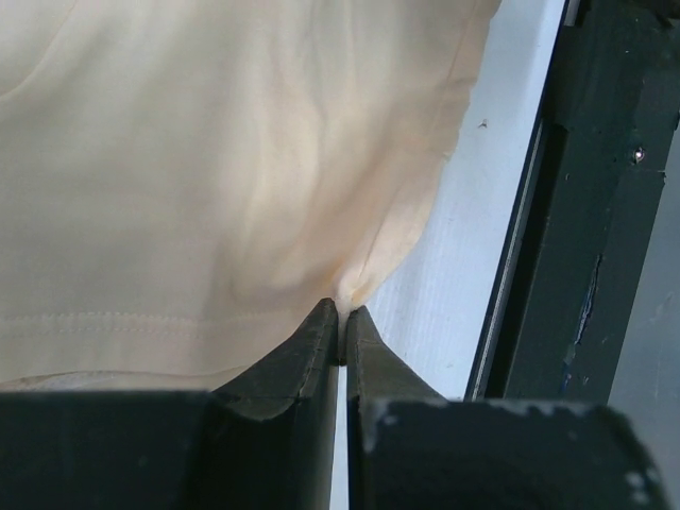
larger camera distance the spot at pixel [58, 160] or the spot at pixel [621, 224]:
The spot at pixel [621, 224].
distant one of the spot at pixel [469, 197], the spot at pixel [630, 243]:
The spot at pixel [630, 243].
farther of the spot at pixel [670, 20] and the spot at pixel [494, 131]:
The spot at pixel [670, 20].
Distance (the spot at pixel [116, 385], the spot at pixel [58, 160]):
7.0 cm.
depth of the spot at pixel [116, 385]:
14.8 cm.
